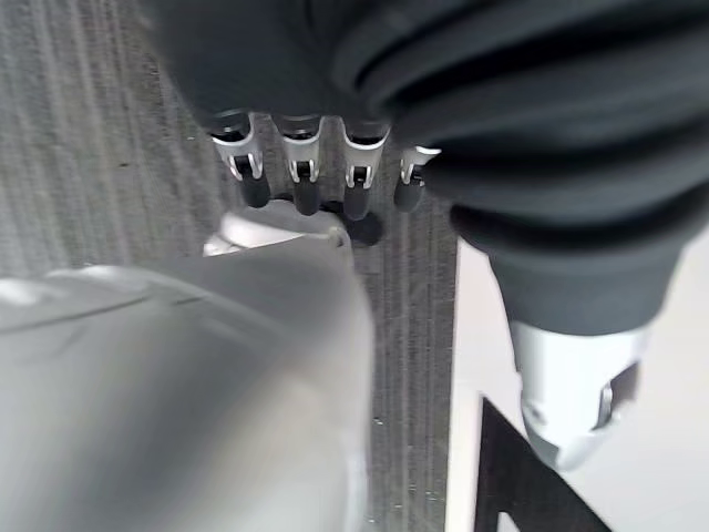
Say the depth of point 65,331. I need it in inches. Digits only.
4.0
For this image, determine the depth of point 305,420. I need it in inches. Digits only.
4.5
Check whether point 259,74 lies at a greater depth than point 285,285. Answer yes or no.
No.
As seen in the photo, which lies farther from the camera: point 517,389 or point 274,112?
point 517,389
